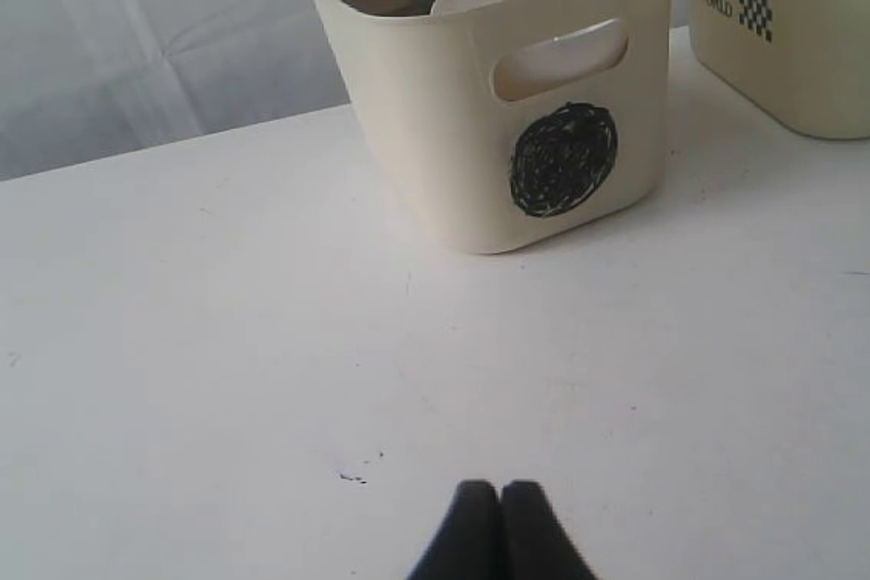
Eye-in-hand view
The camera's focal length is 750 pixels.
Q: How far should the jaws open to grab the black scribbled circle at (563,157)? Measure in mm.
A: 69 mm
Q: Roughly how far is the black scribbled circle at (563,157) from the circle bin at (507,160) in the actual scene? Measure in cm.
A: 3.5 cm
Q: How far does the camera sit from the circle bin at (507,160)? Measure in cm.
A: 41.7 cm
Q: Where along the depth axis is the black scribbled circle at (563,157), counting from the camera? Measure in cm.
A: 43.0 cm
